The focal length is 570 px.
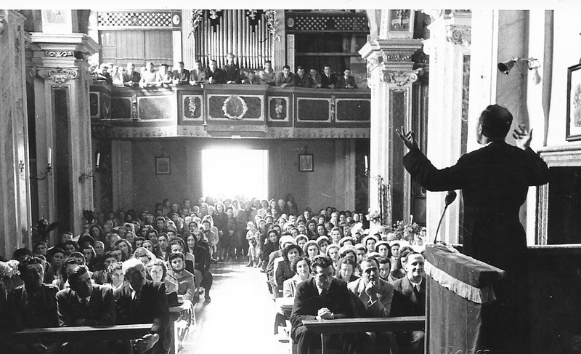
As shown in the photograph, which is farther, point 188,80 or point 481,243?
point 188,80

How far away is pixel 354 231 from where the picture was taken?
11.2m

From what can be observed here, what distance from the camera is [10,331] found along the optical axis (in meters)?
4.16

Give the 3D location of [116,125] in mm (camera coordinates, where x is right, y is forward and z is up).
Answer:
(-4512, 14797, 1338)

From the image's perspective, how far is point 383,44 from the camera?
464 inches

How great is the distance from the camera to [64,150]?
11188mm

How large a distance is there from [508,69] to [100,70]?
40.3 ft

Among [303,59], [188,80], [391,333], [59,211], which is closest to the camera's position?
[391,333]

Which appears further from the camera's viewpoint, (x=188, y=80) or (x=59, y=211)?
(x=188, y=80)

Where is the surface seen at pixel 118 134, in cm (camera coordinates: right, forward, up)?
(-447, 1484, 110)

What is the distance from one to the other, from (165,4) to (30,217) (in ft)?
19.5

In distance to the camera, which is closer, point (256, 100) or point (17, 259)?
point (17, 259)

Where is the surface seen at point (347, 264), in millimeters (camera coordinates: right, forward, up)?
(641, 6410, -979)

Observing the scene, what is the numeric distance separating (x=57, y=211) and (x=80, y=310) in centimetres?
693

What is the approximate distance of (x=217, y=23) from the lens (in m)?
17.1

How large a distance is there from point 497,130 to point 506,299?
89 centimetres

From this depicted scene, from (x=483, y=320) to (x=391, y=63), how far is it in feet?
33.4

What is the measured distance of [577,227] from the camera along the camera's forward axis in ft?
16.0

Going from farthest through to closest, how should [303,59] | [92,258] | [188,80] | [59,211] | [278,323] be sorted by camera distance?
[303,59]
[188,80]
[59,211]
[92,258]
[278,323]

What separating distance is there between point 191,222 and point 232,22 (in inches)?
277

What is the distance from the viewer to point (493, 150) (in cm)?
274

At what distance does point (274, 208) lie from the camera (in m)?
16.8

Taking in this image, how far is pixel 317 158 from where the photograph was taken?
18.3m
